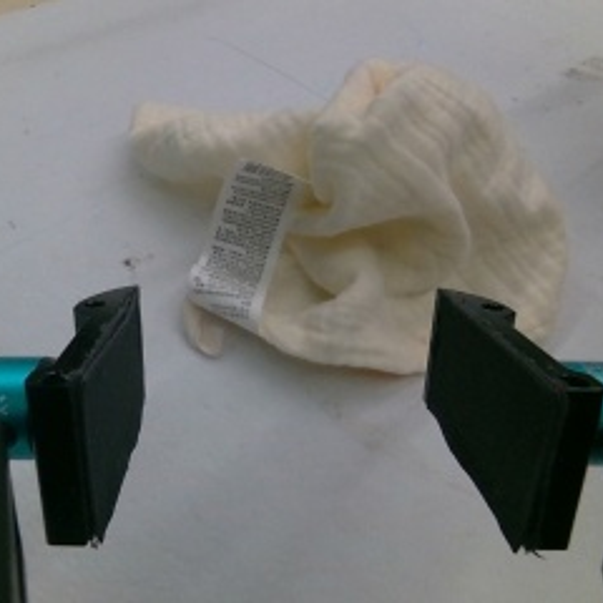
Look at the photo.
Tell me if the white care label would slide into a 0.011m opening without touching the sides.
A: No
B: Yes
A
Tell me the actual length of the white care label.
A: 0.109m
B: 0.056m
B
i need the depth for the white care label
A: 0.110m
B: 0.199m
B
